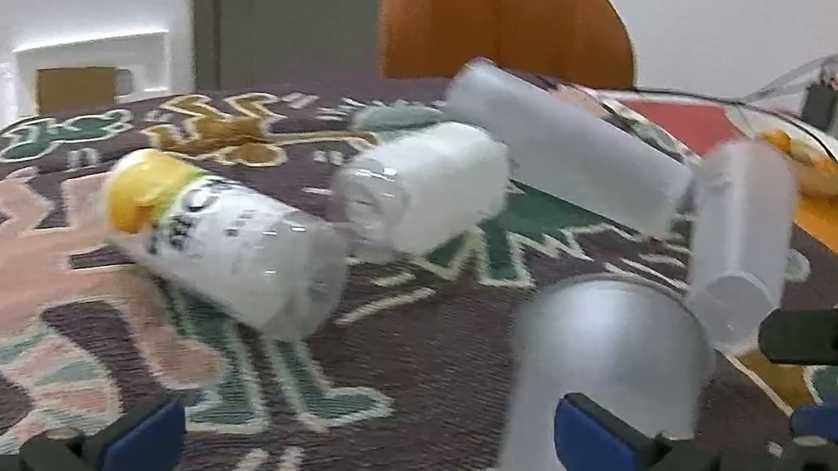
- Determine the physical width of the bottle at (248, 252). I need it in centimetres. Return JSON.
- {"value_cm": 5.6}
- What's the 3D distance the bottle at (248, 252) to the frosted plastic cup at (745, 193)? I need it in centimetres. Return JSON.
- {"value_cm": 30.5}
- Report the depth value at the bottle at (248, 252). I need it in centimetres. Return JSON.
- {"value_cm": 26.7}
